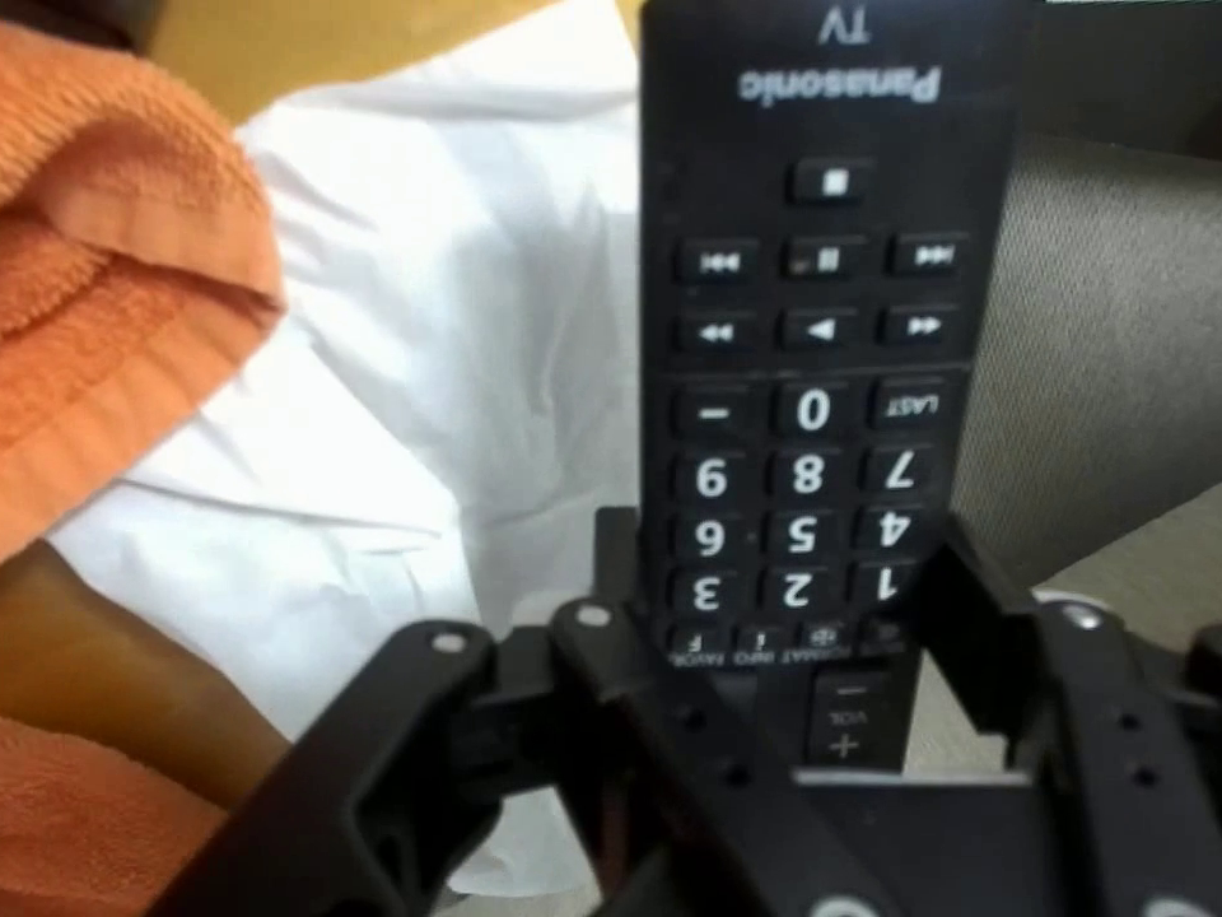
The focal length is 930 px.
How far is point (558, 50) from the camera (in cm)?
17.4
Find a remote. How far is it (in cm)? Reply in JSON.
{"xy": [829, 106], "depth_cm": 11.7}
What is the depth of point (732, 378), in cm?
13.3
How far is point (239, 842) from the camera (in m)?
0.085
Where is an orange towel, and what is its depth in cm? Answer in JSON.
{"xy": [31, 259], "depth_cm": 15.0}
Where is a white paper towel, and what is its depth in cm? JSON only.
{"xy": [416, 441], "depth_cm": 19.6}
